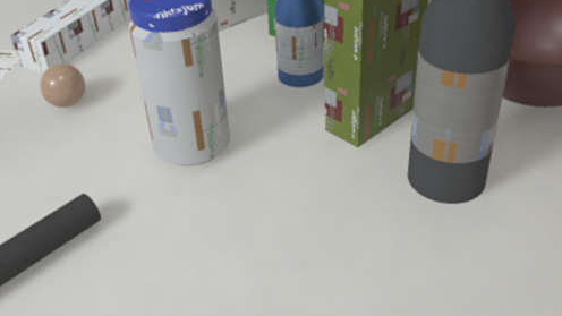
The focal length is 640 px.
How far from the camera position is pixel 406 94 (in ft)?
1.871

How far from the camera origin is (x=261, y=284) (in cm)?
44.1

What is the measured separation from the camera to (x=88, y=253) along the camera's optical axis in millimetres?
469

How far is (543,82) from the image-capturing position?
20.71 inches

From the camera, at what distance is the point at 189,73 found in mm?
480

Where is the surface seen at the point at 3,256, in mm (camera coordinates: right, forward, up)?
(-190, 437, -67)

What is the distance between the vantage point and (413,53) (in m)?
0.548

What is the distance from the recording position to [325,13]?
49.9 centimetres

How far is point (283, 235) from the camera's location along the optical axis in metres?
0.476

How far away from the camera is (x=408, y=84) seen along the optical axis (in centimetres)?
56.5

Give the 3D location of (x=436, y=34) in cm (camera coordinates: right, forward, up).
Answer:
(10.1, 41.8, 8.0)
